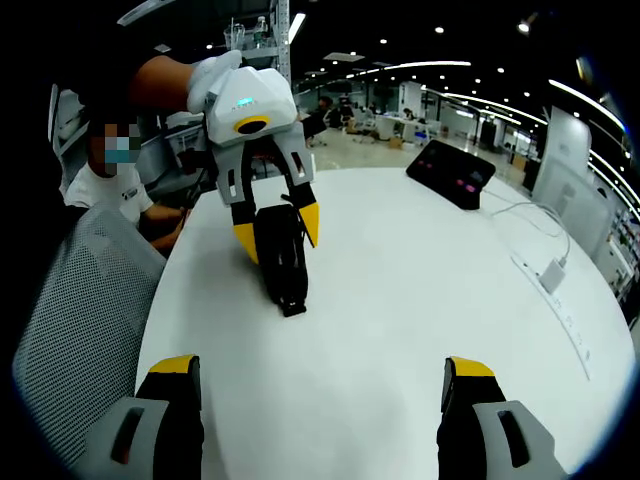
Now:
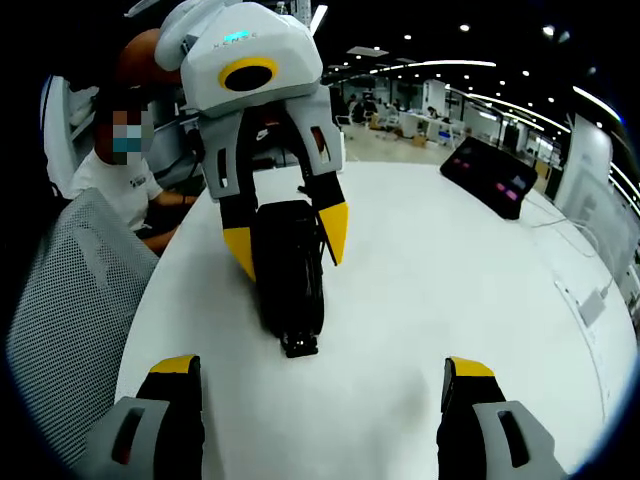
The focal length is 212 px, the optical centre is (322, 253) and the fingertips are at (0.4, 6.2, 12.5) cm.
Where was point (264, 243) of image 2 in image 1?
[263, 234]
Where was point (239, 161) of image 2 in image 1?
[243, 178]
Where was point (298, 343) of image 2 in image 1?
[291, 304]
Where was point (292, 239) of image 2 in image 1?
[283, 230]
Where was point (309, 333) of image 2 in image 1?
[300, 296]
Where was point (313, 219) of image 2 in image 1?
[296, 216]
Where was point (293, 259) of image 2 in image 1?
[284, 240]
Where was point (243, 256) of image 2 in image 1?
[249, 244]
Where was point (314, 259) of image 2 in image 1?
[298, 242]
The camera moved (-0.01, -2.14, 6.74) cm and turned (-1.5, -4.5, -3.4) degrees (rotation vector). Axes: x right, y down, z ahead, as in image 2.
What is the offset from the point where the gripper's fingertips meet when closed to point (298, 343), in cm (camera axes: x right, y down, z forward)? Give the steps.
Same point in image 1: (291, 304)
Lens distortion: too large to triangulate
Estimated depth ≈ 14.9 cm
Right of the camera ≈ -1.8 cm
Down from the camera ≈ 6.7 cm
From the fingertips = (right, down, depth) − fingertips = (-1.8, 6.7, 14.9) − (0.4, 6.2, 12.5) = (-2.2, 0.5, 2.4) cm
Between the fingers? no
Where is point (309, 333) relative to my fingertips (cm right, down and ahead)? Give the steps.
Same point in image 1: (300, 296)
Lens distortion: small
With the camera's turn undone = (300, 296) rotated by (1.5, 4.5, 3.4) degrees = (314, 289)
Parallax in y = 289 − 333 = -44 px
Pixels from centre = 289 − 253 = 36 px
Depth = (focal length × move down − pixels from centre × move ahead) / parallax = (212 × (-2.14) − 36 × 6.74) / (-44) = (-453.68 − 242.64) / (-44) = -696.32 / (-44) = 15.8 cm
Right of the camera ≈ -1.0 cm
Down from the camera ≈ 6.2 cm
From the fingertips = (right, down, depth) − fingertips = (-1.0, 6.2, 15.8) − (0.4, 6.2, 12.5) = (-1.4, 0.0, 3.3) cm
Between the fingers? no
